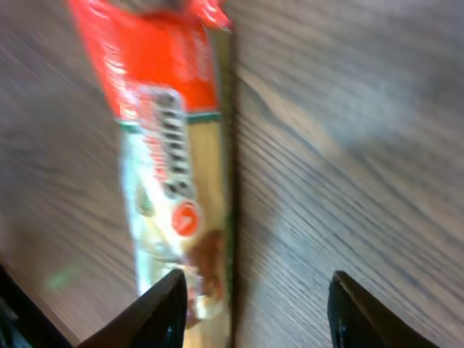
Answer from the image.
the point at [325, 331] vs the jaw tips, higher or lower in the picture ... Lower.
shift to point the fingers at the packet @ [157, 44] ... 0.05m to the left, 0.07m up.
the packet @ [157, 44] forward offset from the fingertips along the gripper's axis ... 0.08m.
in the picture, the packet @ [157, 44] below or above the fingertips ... Above.
